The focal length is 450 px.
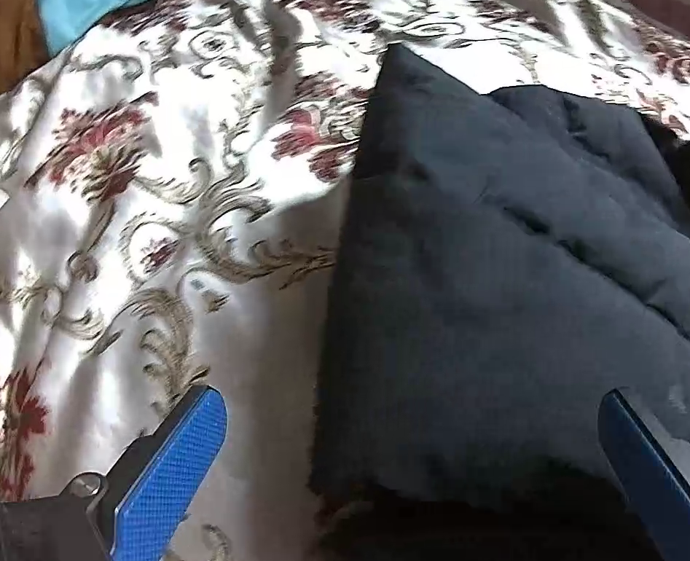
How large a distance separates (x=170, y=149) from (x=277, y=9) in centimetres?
27.3

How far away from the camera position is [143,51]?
43.4cm

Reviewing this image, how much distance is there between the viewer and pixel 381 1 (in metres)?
0.542

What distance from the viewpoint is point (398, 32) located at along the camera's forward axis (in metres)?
0.471

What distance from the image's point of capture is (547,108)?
0.272 m

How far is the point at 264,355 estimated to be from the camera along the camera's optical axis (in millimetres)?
199

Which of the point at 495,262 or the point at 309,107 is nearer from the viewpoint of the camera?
the point at 495,262

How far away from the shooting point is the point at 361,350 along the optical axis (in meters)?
0.135

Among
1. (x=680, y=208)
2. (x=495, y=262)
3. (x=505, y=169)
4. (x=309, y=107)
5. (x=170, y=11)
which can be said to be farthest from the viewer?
(x=170, y=11)

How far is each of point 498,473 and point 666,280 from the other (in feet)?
0.344

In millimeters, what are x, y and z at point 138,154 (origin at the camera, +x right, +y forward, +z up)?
(-178, 340, 102)

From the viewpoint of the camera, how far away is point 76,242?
310 mm

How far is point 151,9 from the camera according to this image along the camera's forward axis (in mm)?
492

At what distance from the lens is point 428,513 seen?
0.136m

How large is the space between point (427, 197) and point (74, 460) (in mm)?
194

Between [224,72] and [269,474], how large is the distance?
38.7 cm

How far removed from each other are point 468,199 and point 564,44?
21.80 inches

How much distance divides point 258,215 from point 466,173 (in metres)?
0.142

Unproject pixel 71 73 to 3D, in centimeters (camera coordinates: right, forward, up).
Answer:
(-32.3, 40.1, 22.5)

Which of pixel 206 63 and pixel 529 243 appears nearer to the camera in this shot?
pixel 529 243

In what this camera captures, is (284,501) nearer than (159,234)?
Yes

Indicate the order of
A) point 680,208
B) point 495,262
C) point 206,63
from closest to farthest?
1. point 495,262
2. point 680,208
3. point 206,63

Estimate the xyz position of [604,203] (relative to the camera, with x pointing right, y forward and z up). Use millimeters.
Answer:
(108, 163, 32)
